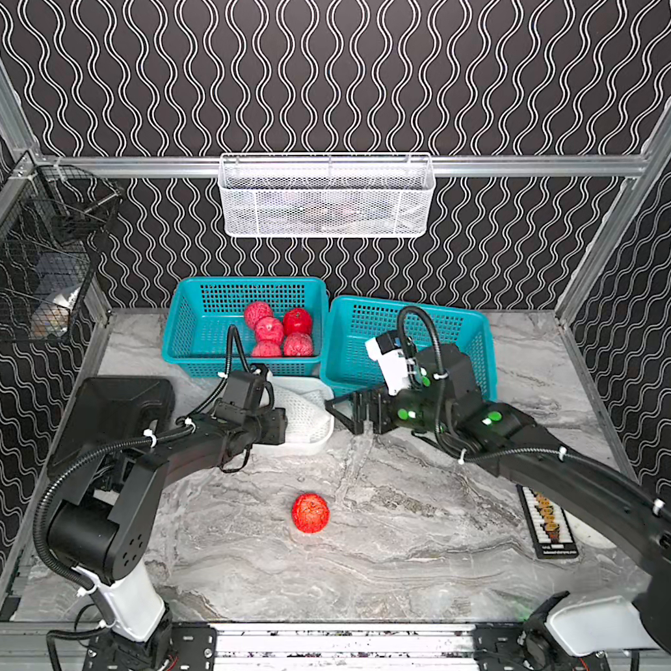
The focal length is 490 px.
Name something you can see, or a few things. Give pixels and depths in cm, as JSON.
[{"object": "netted apple", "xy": [255, 312], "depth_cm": 113.7}]
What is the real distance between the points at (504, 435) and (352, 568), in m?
0.41
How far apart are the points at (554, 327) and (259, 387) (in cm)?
81.8
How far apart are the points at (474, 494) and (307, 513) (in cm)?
33.2
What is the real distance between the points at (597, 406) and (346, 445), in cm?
60.2
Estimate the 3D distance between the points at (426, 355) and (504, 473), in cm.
17.4
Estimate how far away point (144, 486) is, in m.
0.49
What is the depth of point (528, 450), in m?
0.54
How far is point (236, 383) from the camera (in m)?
0.77
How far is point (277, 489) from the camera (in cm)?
93.0
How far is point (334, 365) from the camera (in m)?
1.09
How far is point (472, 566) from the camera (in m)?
0.85
